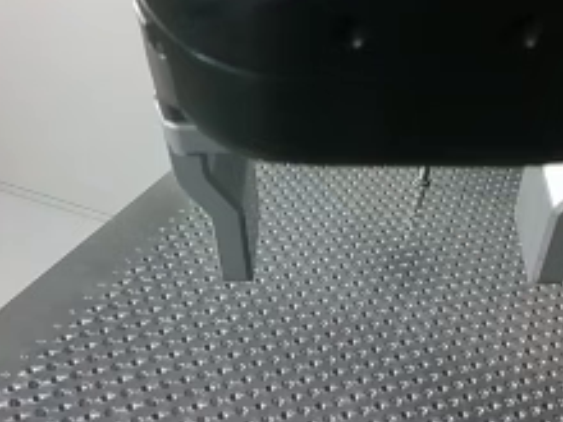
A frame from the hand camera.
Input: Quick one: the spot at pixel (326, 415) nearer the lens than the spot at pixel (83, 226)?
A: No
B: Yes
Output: B
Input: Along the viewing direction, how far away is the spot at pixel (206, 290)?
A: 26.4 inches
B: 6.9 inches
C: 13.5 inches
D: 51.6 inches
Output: A
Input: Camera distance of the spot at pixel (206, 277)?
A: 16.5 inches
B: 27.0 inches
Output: B
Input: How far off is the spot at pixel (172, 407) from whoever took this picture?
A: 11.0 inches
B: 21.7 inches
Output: B
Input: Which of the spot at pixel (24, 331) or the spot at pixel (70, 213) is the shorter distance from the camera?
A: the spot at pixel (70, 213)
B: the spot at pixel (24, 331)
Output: B
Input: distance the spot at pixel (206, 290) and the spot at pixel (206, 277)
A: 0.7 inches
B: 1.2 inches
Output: A
